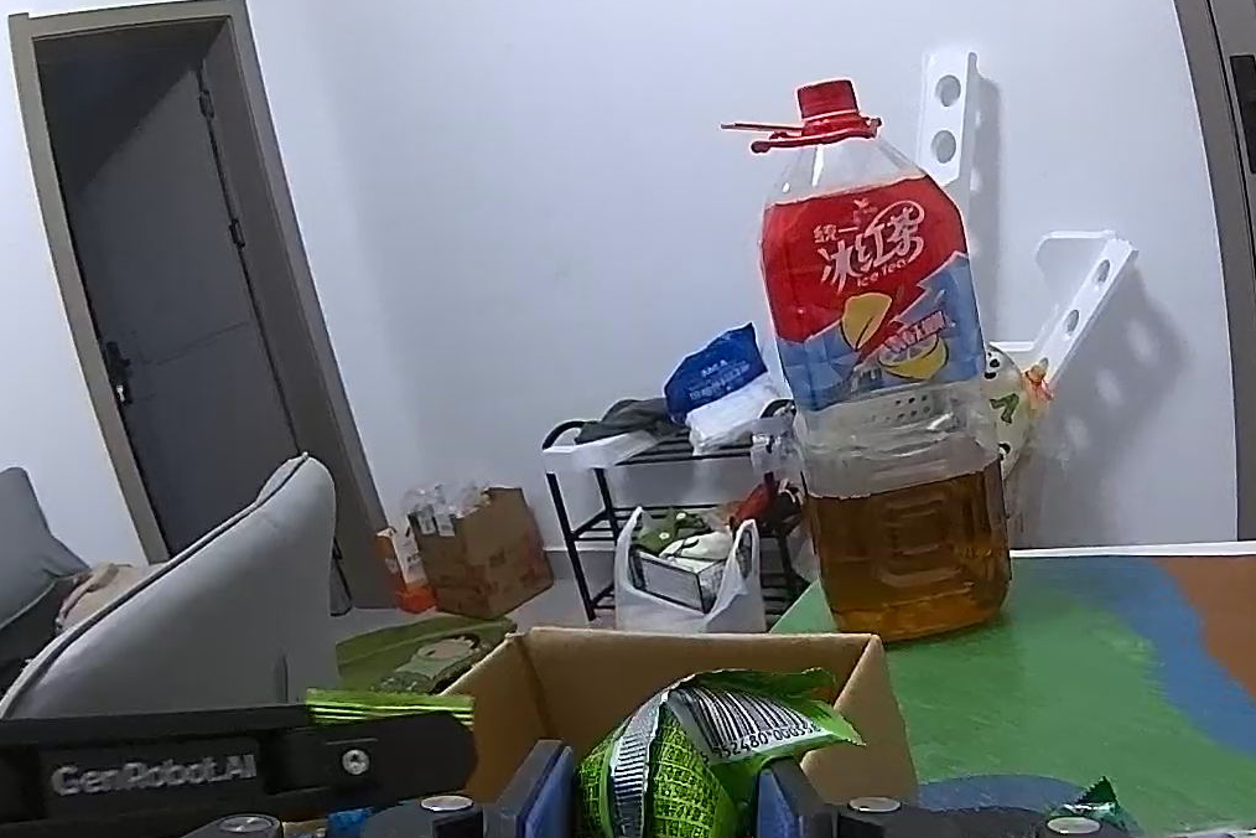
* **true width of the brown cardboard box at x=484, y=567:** 36.0 centimetres
